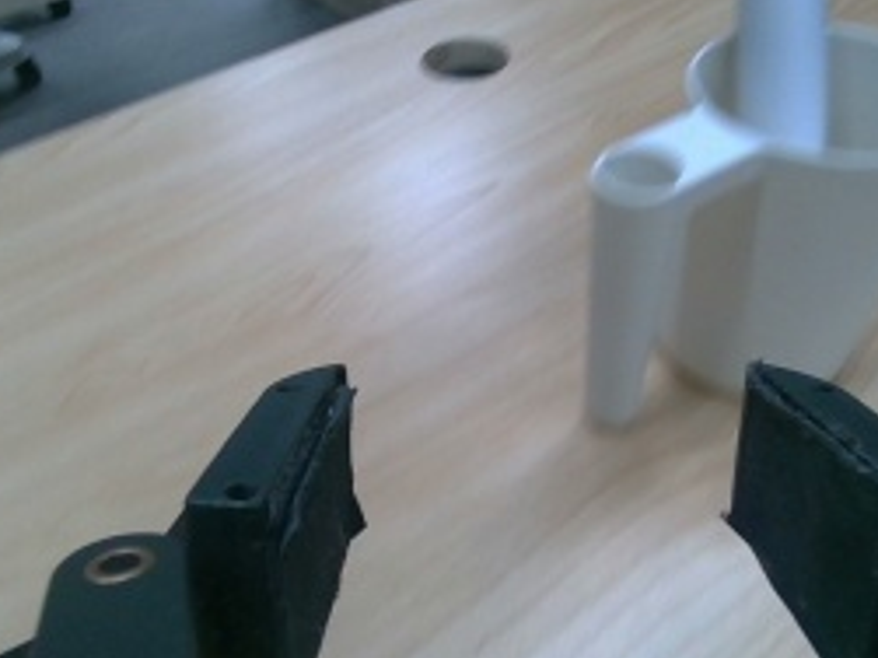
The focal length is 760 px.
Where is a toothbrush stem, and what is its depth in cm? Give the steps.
Pixel: (781, 47)
Edge pixels: (736, 54), (827, 54)
Size in pixels = 827 - 736 = 91 px
Actual size ≈ 2.4 cm
Distance = focal length * actual size / size in pixels = 760 * 2.4 / 91 = 20.0 cm
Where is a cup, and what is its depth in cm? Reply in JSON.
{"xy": [788, 222], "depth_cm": 20.8}
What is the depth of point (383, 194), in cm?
34.3
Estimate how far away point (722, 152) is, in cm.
19.4
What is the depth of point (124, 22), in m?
1.78
